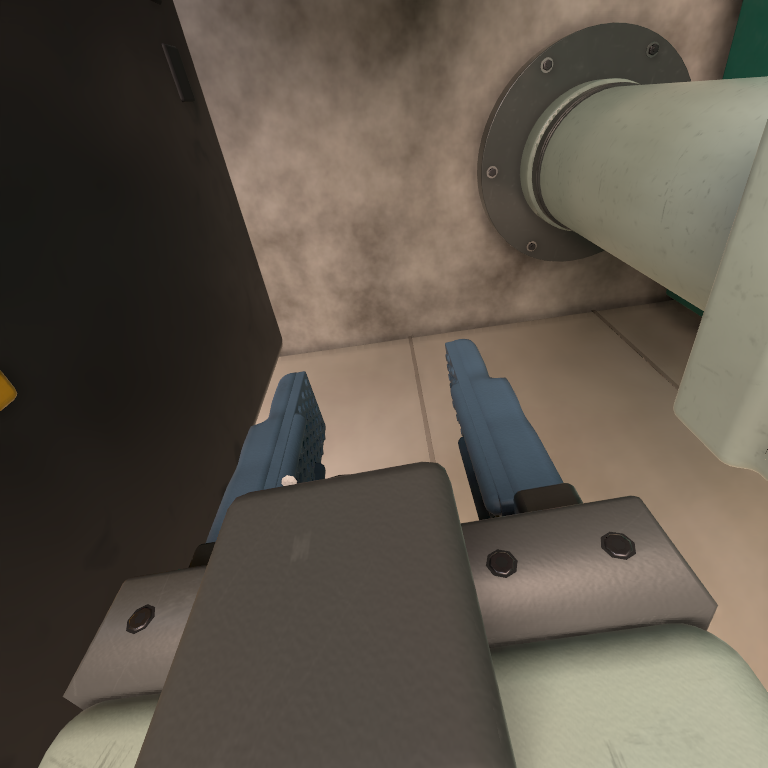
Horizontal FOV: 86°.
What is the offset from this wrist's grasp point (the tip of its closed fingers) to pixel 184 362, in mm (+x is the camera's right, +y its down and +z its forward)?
(-108, -13, 64)

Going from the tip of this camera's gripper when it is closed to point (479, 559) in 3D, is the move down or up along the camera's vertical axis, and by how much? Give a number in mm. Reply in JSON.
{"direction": "down", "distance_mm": 27}

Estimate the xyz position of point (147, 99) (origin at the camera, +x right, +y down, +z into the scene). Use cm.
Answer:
(-12.9, -15.5, 22.2)

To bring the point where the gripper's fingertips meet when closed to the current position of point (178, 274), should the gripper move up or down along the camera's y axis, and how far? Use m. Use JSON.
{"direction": "up", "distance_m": 0.062}

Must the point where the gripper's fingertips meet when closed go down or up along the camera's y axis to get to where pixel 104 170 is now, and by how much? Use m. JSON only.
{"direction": "up", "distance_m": 0.095}

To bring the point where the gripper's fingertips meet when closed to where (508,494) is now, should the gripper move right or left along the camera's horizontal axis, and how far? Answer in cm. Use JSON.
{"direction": "right", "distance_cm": 2.7}

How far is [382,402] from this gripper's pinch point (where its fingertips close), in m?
0.837

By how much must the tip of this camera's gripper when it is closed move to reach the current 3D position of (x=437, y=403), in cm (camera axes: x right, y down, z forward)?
(12.7, 4.5, 80.2)

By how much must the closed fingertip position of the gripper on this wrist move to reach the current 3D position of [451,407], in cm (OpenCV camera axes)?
(15.6, 5.3, 78.3)

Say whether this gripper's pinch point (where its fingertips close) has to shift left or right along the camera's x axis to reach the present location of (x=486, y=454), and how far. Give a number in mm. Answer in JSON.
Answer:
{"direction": "right", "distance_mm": 25}

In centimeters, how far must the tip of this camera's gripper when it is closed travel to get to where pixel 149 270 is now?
13.6

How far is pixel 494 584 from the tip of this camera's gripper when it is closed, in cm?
10.3

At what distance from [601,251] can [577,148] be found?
0.416 m

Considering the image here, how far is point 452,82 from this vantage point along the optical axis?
0.894 m

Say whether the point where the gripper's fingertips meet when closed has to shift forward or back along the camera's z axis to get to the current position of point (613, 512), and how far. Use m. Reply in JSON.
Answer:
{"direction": "back", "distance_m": 0.091}

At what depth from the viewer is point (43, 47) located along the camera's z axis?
15.4 centimetres

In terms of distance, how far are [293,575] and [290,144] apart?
1094 mm

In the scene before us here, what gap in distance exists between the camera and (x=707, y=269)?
45.5cm

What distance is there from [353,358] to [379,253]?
0.987 ft

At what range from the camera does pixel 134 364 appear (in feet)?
0.593
